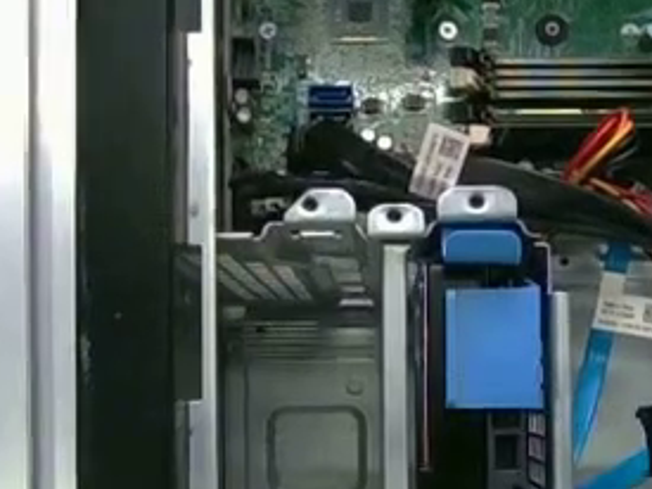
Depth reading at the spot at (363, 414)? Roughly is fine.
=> 352 mm.
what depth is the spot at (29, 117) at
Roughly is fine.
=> 385 mm.
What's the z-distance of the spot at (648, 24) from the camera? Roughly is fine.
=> 346 mm.
